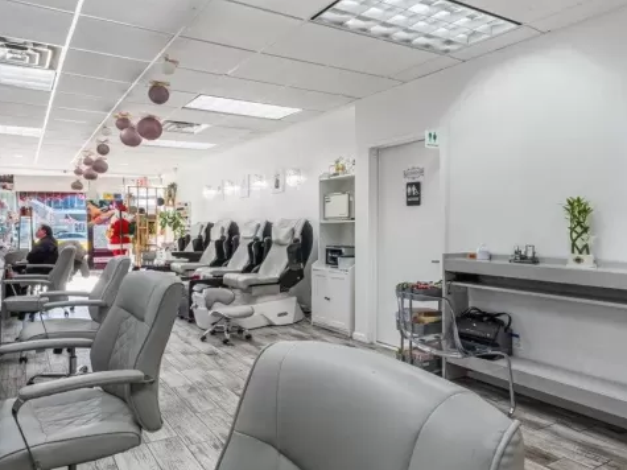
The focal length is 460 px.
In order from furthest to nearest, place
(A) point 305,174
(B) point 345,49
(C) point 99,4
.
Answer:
(A) point 305,174 → (B) point 345,49 → (C) point 99,4

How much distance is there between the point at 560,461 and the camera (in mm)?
2839

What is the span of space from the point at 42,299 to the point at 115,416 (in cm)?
219

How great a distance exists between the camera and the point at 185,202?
11104mm

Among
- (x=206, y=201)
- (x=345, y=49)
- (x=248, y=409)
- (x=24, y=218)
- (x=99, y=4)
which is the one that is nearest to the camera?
(x=248, y=409)

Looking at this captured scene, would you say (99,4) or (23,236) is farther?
(23,236)

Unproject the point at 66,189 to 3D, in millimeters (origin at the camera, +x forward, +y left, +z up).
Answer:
(13421, 7580, 1398)

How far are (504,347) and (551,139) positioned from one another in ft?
5.59

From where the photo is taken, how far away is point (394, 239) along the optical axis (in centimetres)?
528

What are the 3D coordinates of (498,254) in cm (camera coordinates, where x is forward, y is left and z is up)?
(411, -159, -16)

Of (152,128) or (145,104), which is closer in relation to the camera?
(152,128)

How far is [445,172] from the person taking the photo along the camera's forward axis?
4531 millimetres

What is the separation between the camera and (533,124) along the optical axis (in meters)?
3.85

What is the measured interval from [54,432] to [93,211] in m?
13.3

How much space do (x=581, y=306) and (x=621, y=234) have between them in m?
0.60

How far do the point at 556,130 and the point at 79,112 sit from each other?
18.4 feet

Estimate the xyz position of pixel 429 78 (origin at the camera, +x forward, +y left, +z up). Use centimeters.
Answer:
(469, -115, 158)

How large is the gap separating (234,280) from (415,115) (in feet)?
10.1

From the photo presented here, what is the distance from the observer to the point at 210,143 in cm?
829

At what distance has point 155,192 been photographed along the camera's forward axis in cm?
1371

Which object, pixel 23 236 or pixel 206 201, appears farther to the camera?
pixel 23 236

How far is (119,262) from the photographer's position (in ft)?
10.7

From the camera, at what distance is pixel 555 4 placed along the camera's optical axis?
10.7 feet
